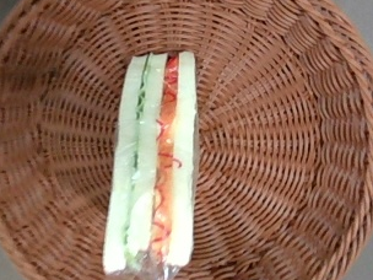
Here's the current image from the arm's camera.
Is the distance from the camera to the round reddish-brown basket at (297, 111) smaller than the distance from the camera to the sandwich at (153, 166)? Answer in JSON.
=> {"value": false}
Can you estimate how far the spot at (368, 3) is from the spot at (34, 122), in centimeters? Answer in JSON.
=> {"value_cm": 27.1}
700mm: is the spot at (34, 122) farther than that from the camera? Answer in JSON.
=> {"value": false}
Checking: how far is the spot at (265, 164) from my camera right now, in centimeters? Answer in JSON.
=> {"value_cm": 36.9}
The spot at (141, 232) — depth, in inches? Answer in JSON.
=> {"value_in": 10.7}
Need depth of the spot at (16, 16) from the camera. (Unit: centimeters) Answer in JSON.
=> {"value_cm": 31.1}
